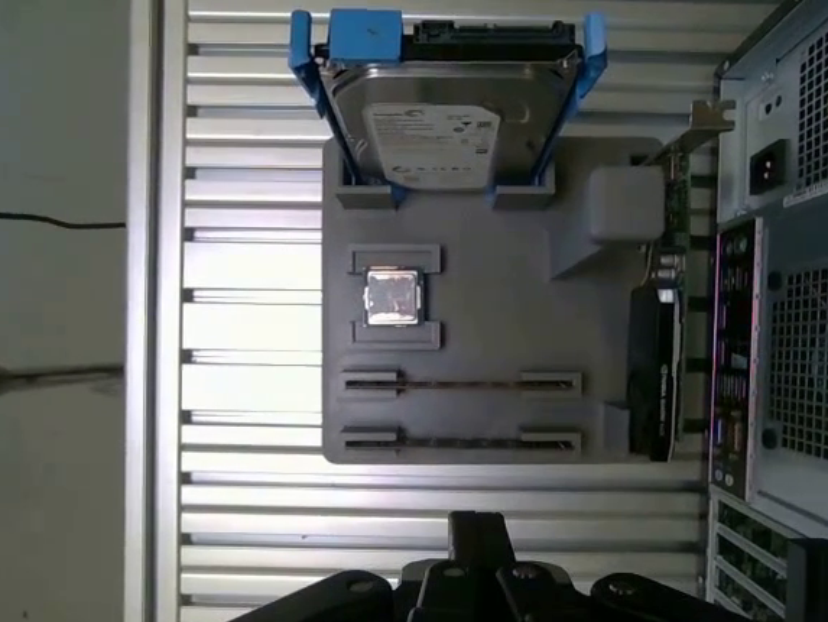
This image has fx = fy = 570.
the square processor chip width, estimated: 36 millimeters
